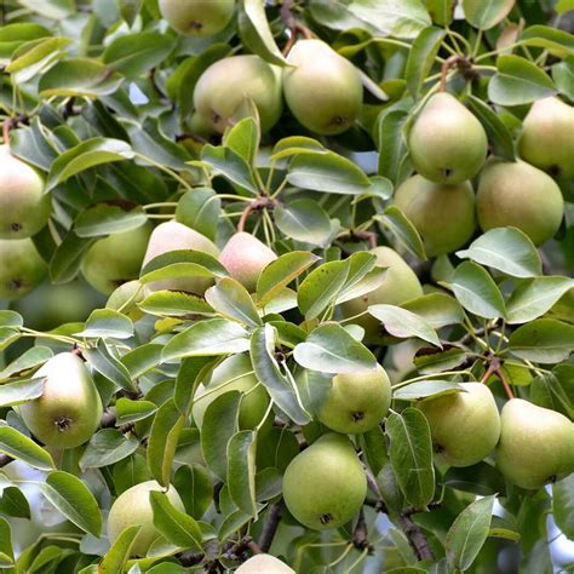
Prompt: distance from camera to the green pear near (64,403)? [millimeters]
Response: 1355mm

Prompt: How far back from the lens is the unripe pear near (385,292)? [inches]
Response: 59.4in

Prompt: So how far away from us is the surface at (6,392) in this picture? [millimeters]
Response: 1342mm

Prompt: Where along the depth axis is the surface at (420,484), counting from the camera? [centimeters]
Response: 137.3cm

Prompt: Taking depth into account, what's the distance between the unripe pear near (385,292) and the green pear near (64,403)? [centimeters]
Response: 28.4cm

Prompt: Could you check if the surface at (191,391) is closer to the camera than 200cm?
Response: yes

